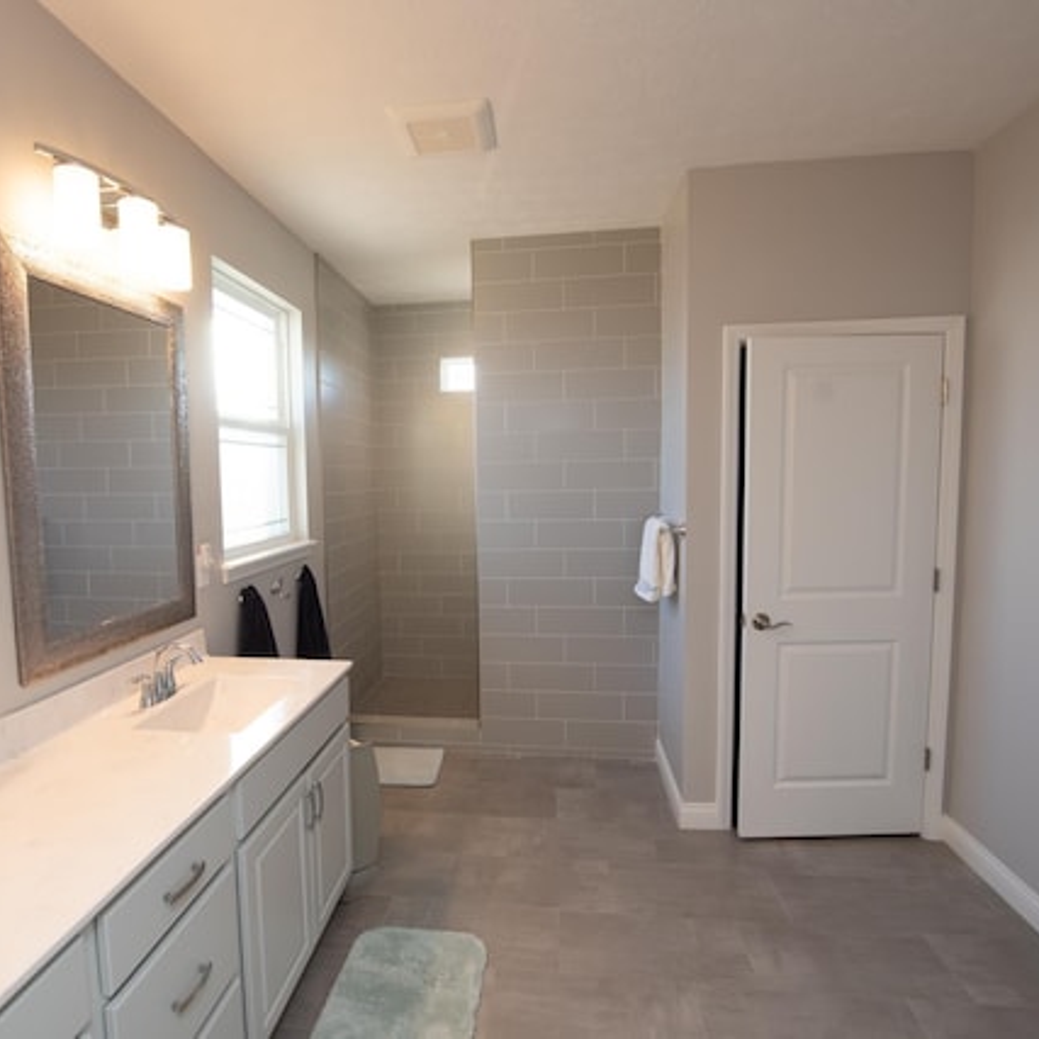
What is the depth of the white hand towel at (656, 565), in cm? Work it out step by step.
Opposite edges: (664, 517), (653, 603)
Actual size ≈ 38.9 cm
Size in the image = √((664 − 653)² + (603 − 517)²) = 87 px
Focal length ≈ 670 px
Distance from the camera = focal length × actual size ÷ size in the image = 670 × 38.9 ÷ 87 = 299.6 cm
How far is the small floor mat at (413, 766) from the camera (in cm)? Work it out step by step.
Opposite edges: (376, 764), (442, 766)
Actual size ≈ 33.4 cm
Size in the image = √((442 − 376)² + (766 − 764)²) = 66 px
Distance from the camera = focal length × actual size ÷ size in the image = 670 × 33.4 ÷ 66 = 339.1 cm
